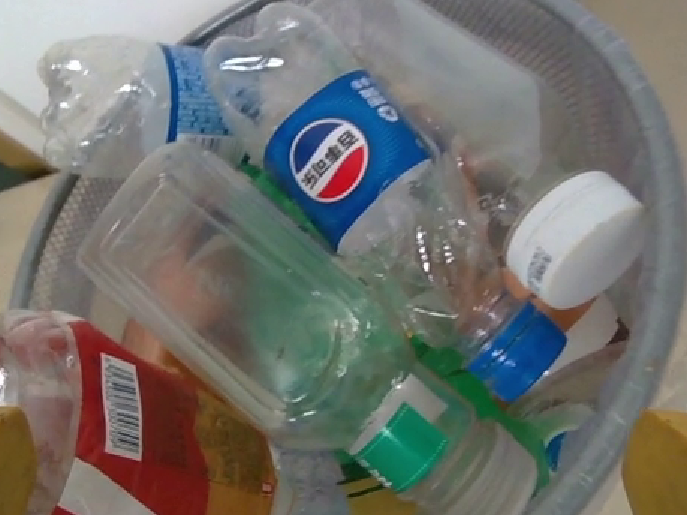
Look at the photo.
The lateral move that lines the hand up with the white cap seen at column 573, row 238 is 6.8 centimetres to the right.
The in-plane displacement between the gripper axis and the blue label seen at column 336, row 153 amounts to 0.2 centimetres to the right and 0.9 centimetres up.
The range from the camera to the blue label seen at column 336, row 153 is 18.5 centimetres.
The forward offset of the white cap seen at column 573, row 238 from the gripper's fingertips along the gripper's axis is 7.8 centimetres.
